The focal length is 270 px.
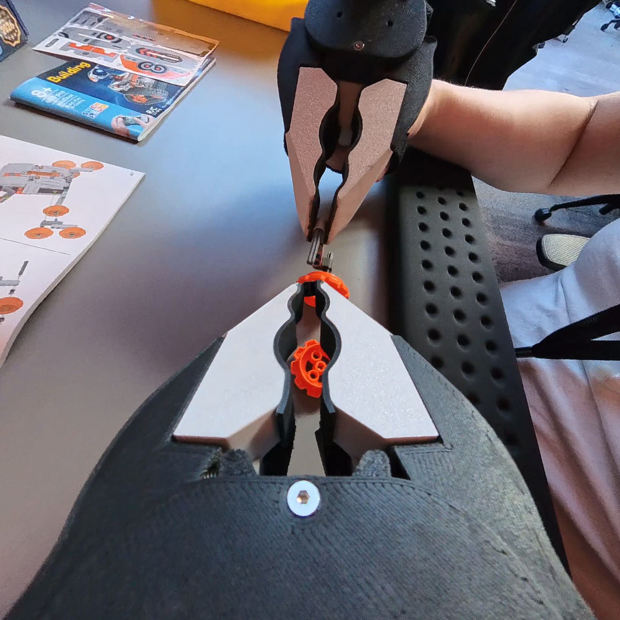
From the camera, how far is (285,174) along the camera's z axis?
0.281 metres

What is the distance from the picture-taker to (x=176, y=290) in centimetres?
20.5

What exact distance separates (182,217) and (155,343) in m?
0.114

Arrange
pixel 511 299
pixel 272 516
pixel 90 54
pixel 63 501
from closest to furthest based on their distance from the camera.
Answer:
1. pixel 272 516
2. pixel 63 501
3. pixel 511 299
4. pixel 90 54

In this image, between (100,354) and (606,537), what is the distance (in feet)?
1.143

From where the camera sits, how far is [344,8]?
0.524 feet

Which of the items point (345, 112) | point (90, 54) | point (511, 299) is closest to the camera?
point (345, 112)

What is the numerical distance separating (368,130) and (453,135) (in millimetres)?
174

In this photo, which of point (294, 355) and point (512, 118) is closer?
point (294, 355)

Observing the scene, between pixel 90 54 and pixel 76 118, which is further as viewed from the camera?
pixel 90 54

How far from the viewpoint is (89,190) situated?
231 mm

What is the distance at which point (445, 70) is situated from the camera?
0.880m

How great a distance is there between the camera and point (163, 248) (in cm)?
21.9

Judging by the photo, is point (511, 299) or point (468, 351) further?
point (511, 299)

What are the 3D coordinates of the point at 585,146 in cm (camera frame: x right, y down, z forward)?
(28.0, -16.6, 27.3)

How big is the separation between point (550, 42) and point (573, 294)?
443.7 centimetres

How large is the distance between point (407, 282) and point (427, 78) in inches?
5.07

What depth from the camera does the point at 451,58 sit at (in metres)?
0.837

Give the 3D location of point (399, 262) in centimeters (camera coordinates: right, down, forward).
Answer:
(7.6, -4.1, 22.9)

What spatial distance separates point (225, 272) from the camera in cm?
21.9

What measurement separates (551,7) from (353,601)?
131.5cm

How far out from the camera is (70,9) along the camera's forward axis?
0.348 metres

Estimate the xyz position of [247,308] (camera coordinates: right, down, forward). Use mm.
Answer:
(-48, -1, 208)
